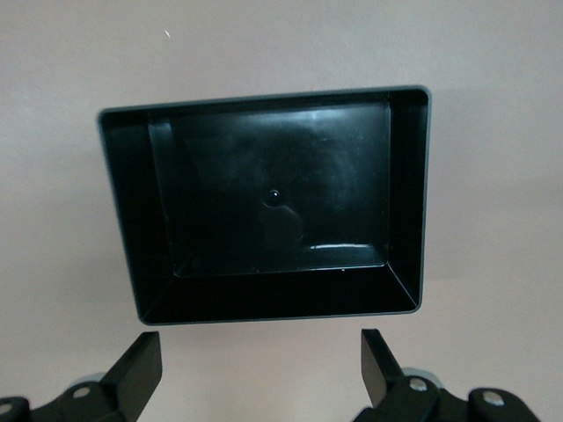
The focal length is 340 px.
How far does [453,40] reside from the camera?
1.262 feet

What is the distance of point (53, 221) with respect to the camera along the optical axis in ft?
1.54

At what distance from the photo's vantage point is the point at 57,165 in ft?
1.46

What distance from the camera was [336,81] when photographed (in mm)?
402

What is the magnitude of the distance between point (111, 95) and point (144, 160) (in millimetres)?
93

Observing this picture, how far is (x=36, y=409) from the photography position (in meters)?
0.10

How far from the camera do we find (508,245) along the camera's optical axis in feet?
1.48

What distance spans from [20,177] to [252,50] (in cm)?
35.1

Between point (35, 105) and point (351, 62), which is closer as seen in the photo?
point (351, 62)

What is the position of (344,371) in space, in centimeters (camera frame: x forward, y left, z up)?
(52.0, -9.3, -24.5)

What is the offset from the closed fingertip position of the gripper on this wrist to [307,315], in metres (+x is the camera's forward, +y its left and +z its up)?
(0.217, -0.037, -0.055)

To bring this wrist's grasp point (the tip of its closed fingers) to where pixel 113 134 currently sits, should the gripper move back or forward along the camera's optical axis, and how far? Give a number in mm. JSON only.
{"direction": "forward", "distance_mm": 186}

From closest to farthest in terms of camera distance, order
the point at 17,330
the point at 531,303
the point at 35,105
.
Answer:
the point at 35,105 < the point at 531,303 < the point at 17,330

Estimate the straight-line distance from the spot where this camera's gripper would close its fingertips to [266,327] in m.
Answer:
0.36

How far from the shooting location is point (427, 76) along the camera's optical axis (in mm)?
396

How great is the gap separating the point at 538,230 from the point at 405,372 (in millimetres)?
276

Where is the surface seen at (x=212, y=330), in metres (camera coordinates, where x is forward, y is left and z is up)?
(0.509, 0.107, -0.177)

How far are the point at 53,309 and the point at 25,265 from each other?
0.248 ft

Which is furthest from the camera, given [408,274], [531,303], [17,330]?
[17,330]

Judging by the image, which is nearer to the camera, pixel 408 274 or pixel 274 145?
pixel 408 274

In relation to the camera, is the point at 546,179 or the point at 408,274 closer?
the point at 408,274

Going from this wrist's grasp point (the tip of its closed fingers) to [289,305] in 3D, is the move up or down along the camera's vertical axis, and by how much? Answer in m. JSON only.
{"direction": "down", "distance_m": 0.049}

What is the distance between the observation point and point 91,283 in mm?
494

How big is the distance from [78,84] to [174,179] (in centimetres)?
16.1

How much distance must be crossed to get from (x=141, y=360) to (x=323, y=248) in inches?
13.88

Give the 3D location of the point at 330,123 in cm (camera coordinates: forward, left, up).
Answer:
(41.5, -5.7, 10.8)

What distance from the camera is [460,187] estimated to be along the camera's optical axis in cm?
43.3
